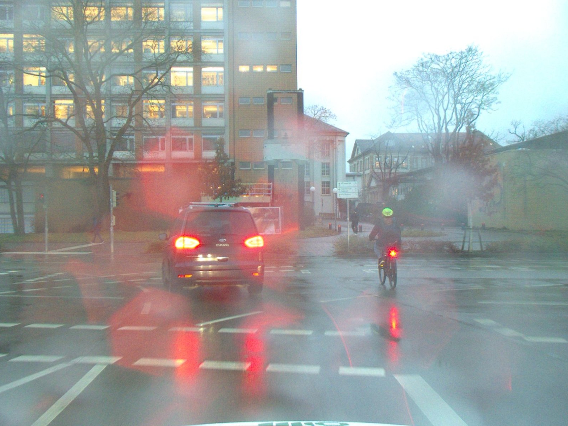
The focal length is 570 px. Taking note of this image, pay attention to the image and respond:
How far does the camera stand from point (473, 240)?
2675 centimetres

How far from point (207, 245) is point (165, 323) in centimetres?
149

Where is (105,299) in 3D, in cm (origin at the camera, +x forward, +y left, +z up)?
(1126, 352, -162)

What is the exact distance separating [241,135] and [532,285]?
57.4 meters

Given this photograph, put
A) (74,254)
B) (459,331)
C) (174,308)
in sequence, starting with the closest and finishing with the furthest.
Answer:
1. (459,331)
2. (174,308)
3. (74,254)

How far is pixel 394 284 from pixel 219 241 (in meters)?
4.27

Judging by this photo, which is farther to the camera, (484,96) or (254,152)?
(254,152)

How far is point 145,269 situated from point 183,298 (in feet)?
2.70

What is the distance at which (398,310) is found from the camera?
39.9 feet

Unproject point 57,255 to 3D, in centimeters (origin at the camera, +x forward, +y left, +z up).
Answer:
(3039, 1207, -214)

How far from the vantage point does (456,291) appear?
11.8 meters

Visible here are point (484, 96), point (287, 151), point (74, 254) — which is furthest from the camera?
point (484, 96)

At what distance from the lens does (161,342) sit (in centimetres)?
1004

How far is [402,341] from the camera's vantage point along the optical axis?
12.2m

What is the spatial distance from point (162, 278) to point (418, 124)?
2082 inches

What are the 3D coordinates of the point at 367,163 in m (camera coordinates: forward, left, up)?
(12.37, -1.80, 1.02)

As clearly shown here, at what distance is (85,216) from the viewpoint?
2086 inches

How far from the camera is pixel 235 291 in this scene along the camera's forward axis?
33.9 ft

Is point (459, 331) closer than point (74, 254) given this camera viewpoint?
Yes

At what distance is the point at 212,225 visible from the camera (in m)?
10.3

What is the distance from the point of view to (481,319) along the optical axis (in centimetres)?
832

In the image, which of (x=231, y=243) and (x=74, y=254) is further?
(x=74, y=254)

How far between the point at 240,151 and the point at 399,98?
19.4 m
